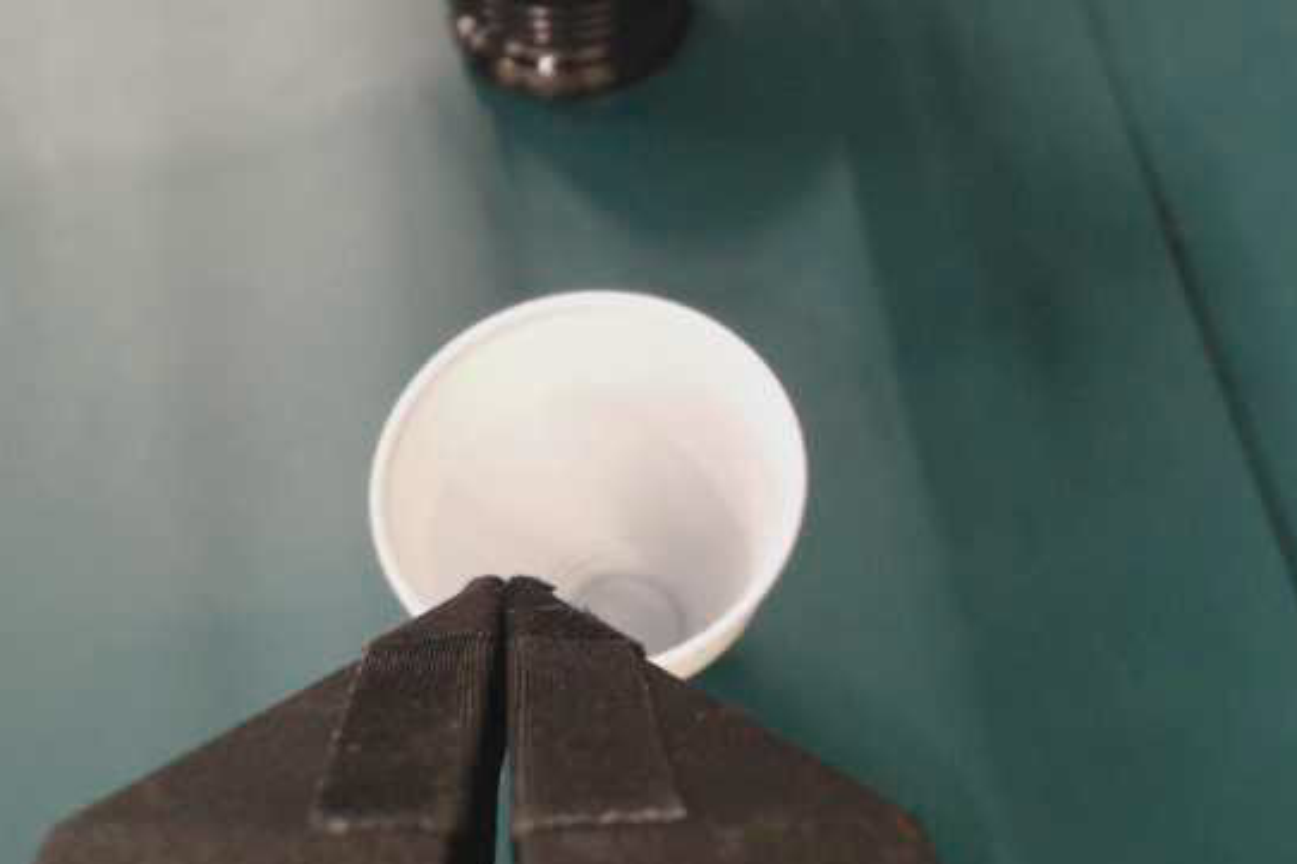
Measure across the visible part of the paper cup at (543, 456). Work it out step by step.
Physical size ~ 8.1 cm
Edge pixels: (386, 420), (803, 518)
Size in pixels = sqrt((803 - 386)**2 + (518 - 420)**2) = 428 px
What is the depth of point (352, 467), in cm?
37.3
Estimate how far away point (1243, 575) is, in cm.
33.2
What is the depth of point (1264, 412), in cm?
34.6
